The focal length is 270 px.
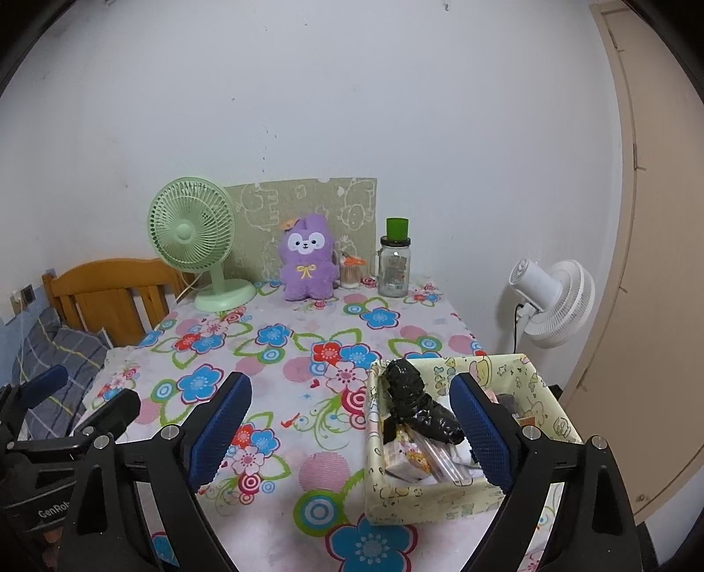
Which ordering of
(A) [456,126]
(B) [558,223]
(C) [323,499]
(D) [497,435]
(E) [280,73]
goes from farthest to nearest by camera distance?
(B) [558,223], (A) [456,126], (E) [280,73], (C) [323,499], (D) [497,435]

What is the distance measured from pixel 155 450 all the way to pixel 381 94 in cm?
79.2

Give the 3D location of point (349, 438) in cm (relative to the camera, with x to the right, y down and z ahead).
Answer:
(-0.1, 16.6, 30.2)

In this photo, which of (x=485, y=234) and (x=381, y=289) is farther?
(x=485, y=234)

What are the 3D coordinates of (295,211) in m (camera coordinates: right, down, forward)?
(-0.147, -0.243, 0.694)

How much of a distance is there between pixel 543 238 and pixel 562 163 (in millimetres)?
288

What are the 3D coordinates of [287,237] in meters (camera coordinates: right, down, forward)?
(-0.155, -0.160, 0.656)

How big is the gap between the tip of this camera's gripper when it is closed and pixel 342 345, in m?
0.35

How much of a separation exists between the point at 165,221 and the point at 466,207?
773 mm

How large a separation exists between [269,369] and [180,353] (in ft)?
0.66

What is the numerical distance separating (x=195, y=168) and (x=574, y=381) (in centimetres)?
178.1

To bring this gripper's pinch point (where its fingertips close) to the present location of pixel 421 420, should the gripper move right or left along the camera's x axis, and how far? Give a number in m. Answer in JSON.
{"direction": "right", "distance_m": 0.065}

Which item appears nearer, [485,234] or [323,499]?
[323,499]

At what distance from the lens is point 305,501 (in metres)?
0.22

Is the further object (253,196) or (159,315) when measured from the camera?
(159,315)

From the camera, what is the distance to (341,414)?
33.7cm

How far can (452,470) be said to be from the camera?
0.21 m

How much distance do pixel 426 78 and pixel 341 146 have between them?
324 millimetres

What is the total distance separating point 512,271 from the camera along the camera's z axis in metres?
0.71

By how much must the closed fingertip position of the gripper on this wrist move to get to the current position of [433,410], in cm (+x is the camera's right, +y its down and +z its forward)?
(7.7, 6.6, 10.3)

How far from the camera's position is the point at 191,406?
0.33 metres

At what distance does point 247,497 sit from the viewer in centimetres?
21.9

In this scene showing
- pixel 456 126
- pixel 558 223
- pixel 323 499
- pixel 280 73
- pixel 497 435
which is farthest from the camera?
pixel 558 223

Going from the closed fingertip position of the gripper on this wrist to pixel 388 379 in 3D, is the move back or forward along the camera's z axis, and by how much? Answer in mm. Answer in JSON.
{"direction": "forward", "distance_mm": 128}

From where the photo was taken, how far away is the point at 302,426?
319 millimetres

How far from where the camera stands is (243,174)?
63.8 cm

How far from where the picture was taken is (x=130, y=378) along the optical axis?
36.4cm
